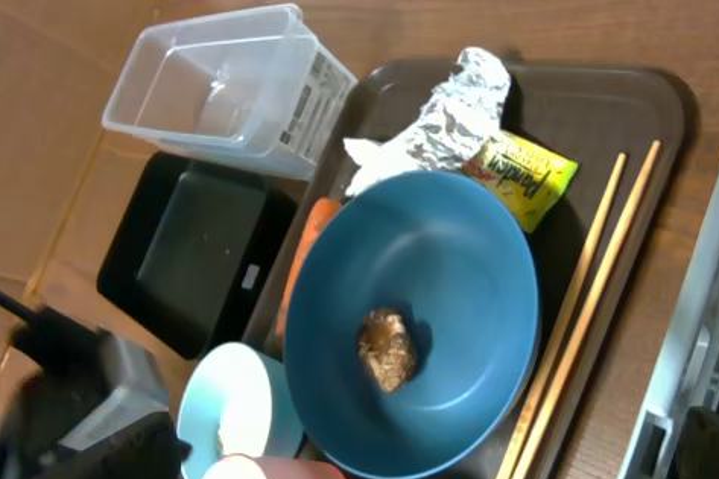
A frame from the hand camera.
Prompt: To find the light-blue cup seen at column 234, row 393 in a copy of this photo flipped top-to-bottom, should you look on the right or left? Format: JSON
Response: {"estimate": "left"}

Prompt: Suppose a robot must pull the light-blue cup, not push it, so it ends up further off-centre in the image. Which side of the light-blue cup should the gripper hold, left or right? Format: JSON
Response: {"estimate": "left"}

